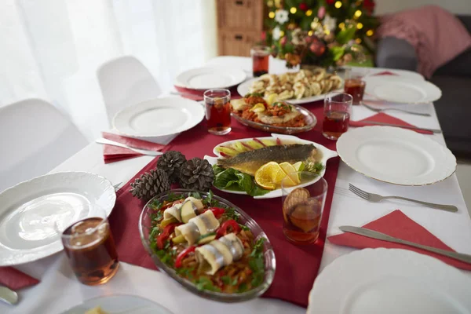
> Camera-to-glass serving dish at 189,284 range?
63.9 centimeters
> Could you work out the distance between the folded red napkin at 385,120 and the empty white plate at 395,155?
20.8 centimeters
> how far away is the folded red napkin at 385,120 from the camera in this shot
112.9 centimeters
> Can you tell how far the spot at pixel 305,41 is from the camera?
136.8 centimeters
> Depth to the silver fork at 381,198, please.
83.8 centimeters
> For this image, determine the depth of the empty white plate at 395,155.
94.4 centimeters
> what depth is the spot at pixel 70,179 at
85.9 centimeters
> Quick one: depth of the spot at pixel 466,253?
72.1 centimeters
